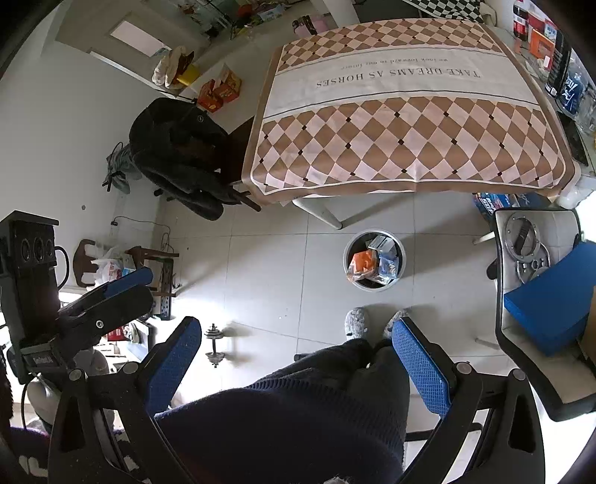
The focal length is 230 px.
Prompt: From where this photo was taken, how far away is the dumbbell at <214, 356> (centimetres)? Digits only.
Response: 139.0

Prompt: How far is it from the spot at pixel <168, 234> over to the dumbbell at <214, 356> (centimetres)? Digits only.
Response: 131.6

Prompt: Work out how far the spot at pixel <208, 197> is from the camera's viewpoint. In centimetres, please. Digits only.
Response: 111.2

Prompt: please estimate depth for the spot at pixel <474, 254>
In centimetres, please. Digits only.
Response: 86.1

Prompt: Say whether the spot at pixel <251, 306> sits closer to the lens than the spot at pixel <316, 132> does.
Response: no

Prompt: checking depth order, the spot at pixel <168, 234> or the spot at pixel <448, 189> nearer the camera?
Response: spot at pixel <448, 189>

